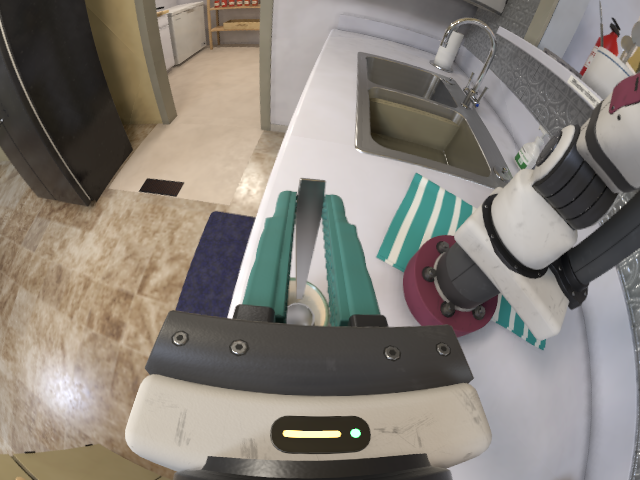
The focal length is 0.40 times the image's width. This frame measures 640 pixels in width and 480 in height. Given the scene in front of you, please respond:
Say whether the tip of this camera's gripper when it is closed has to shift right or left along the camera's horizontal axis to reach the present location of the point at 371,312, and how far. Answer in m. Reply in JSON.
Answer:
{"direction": "right", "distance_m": 0.024}

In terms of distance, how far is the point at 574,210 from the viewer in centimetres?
15.1

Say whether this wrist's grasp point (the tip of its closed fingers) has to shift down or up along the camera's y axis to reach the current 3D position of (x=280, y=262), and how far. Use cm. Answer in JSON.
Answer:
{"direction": "down", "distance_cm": 3.2}

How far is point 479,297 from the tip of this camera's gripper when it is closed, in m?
0.275

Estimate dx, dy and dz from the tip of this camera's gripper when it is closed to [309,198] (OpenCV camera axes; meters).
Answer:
(0.000, -0.003, -0.005)

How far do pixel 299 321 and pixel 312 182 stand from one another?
133 mm

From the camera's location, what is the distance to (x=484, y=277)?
26.7 centimetres

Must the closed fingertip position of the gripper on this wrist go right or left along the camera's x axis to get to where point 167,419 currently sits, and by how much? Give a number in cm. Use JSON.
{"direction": "left", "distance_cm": 2.3}

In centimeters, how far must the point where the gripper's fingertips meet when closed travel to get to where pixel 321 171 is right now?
36.2

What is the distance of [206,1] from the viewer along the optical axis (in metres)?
2.536

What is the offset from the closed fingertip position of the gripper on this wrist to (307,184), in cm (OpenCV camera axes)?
(-0.1, -1.1, -1.1)

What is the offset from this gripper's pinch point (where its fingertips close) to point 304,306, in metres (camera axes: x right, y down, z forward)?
(-0.007, 0.079, 0.047)

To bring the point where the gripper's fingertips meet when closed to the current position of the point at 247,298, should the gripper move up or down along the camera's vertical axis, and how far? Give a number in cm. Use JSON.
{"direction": "down", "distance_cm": 4.2}

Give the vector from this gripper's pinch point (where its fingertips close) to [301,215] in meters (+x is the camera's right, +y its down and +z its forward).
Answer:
(-0.005, 0.007, 0.001)

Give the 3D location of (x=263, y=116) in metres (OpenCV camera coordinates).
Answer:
(-0.449, -0.981, 1.862)

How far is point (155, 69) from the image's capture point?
57.30 inches

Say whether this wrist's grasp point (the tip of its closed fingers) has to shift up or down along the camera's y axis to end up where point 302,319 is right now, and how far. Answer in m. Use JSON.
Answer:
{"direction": "down", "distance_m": 0.095}

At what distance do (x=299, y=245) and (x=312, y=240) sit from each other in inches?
0.40

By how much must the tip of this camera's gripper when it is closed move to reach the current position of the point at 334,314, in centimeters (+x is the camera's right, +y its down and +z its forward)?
(1.2, 5.0, -7.5)
